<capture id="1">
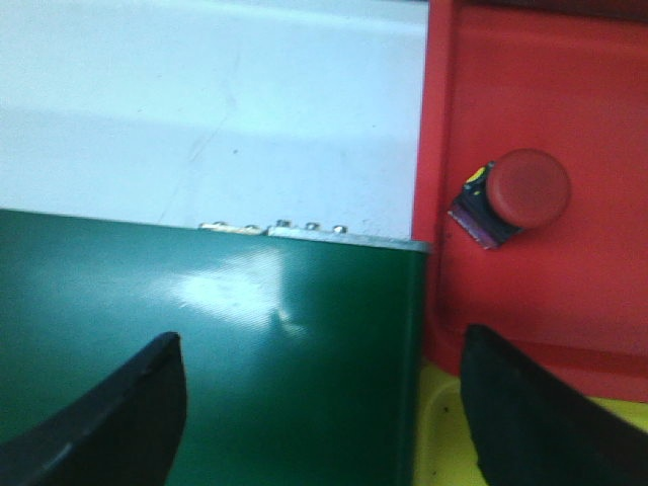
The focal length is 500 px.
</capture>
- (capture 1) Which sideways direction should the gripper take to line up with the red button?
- right
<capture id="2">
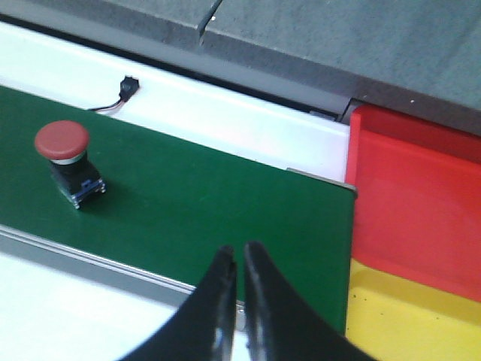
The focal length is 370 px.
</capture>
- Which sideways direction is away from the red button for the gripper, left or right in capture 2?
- right
